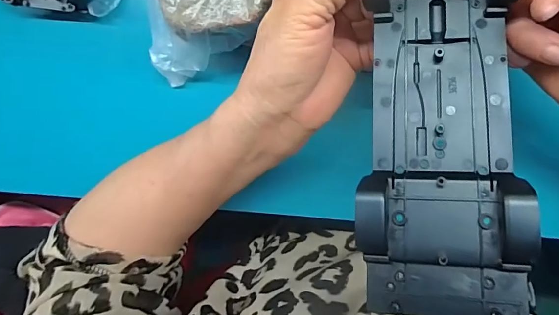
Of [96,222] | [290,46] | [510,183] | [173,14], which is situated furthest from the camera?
[96,222]

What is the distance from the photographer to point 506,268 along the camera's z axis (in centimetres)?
16.4

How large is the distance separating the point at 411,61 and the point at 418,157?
0.05 m

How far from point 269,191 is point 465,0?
0.638ft

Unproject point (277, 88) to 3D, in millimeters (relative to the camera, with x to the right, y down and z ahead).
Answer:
(0, -37, 207)

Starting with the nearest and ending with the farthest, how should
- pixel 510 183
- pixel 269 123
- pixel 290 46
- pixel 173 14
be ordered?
pixel 510 183 → pixel 290 46 → pixel 269 123 → pixel 173 14

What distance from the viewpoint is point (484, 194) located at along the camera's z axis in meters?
0.17

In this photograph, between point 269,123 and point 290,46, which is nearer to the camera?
point 290,46

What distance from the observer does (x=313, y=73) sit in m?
0.21

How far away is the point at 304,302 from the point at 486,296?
13.8cm

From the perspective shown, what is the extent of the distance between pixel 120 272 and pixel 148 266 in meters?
0.02

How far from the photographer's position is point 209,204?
289 mm

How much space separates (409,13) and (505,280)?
14.2cm

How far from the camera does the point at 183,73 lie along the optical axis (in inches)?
12.74

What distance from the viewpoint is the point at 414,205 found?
0.612 feet

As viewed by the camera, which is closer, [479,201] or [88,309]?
[479,201]

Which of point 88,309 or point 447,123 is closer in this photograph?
point 447,123

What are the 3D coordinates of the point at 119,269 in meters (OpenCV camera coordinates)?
(-0.105, 0.073, 0.286)

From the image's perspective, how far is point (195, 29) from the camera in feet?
0.87

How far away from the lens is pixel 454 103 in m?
0.19

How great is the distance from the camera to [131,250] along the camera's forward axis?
28.6 centimetres

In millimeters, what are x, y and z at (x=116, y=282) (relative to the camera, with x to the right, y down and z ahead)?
(-106, 82, 285)
